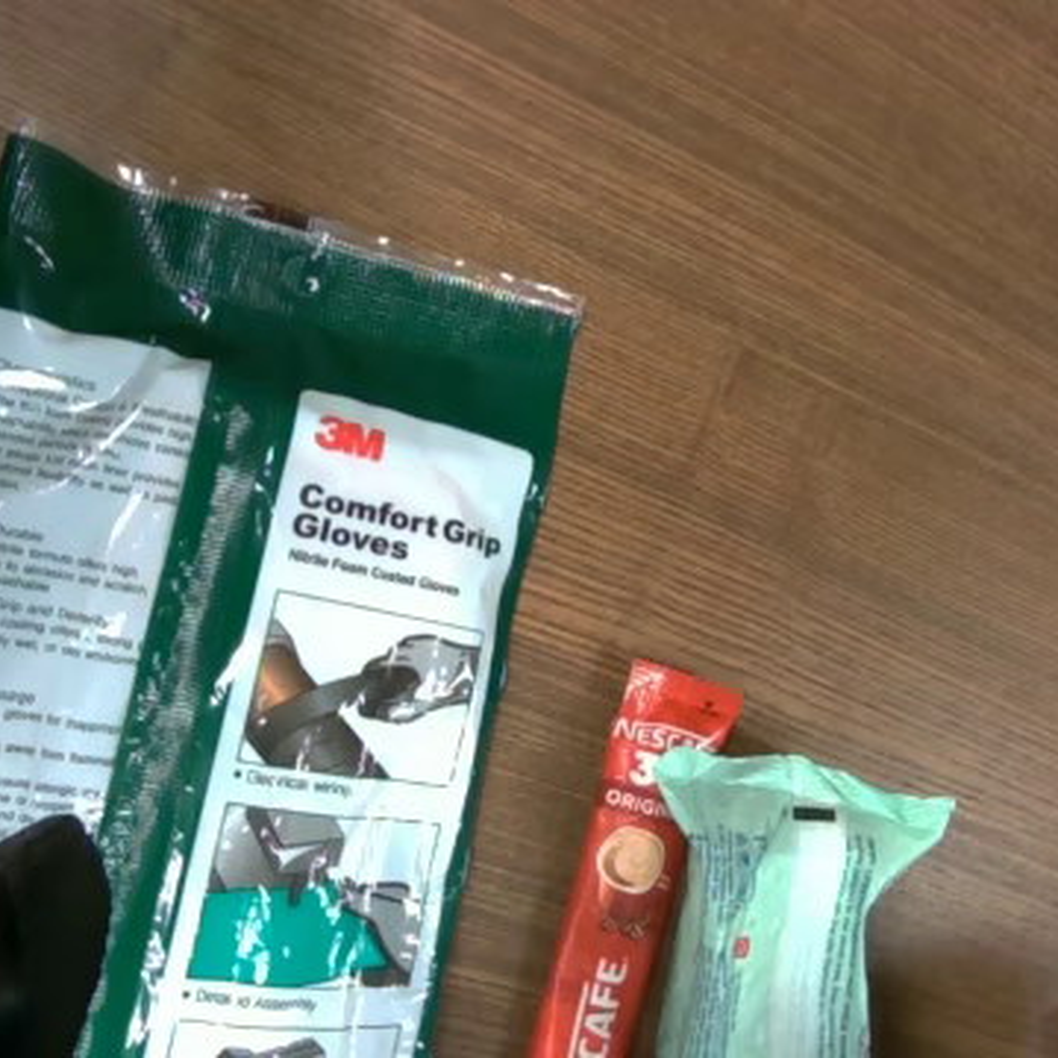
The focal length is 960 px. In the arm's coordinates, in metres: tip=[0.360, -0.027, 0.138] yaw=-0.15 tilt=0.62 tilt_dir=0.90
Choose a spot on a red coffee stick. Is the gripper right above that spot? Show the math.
Red coffee stick: pixel (677, 706)
Going straight down, the gripper lands at: (405, 716)
Offset right in the image: about 0.072 m
Offset up in the image: about 0.000 m
Image right, in the arm's axes = (cos(yaw), sin(yaw)) = (cos(-0.15), sin(-0.15)) = (0.989, -0.149)
Image up, in the arm's axes = (-sin(yaw), cos(yaw)) = (0.149, 0.989)
Move = offset right * image right + offset up * image up = 0.072 * (0.989, -0.149) + 0.000 * (0.149, 0.989) = (0.071, -0.011) m
New position = tip + move = (0.360, -0.027) + (0.071, -0.011) = (0.431, -0.038) m
Distance to move = sqrt(0.071^2 + (-0.011)^2) = 0.072 m
Lined up (within 0.02 m)? 0.072 >= 0.02, so no
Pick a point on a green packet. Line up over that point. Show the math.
Green packet: pixel (227, 474)
Going straight down, the gripper lands at: (405, 716)
Offset right in the image: about -0.041 m
Offset up in the image: about 0.055 m
Image right, in the arm's axes = (cos(yaw), sin(yaw)) = (cos(-0.15), sin(-0.15)) = (0.989, -0.149)
Image up, in the arm's axes = (-sin(yaw), cos(yaw)) = (0.149, 0.989)
Move = offset right * image right + offset up * image up = -0.041 * (0.989, -0.149) + 0.055 * (0.149, 0.989) = (-0.032, 0.061) m
New position = tip + move = (0.360, -0.027) + (-0.032, 0.061) = (0.328, 0.034) m
Distance to move = sqrt((-0.032)^2 + 0.061^2) = 0.069 m
Lined up before the move (within 0.02 m)? 0.069 >= 0.02, so no
